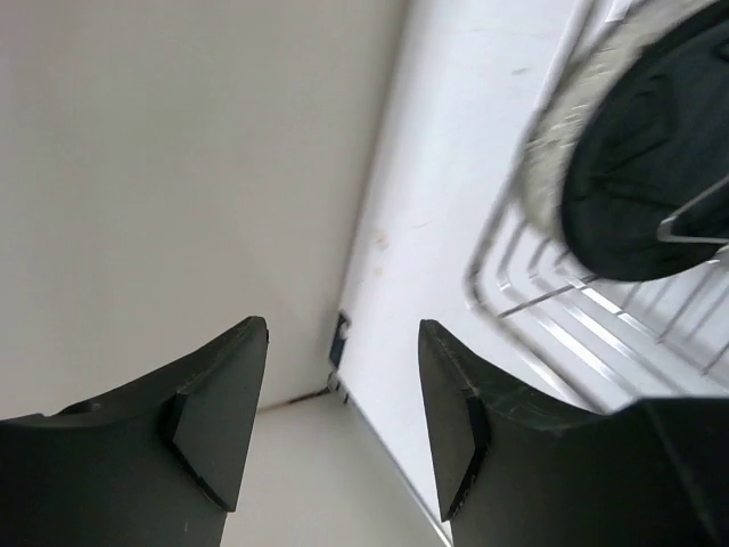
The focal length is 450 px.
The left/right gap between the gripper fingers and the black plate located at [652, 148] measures 14.4 centimeters to the right.
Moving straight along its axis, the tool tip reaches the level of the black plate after 9.8 centimeters.
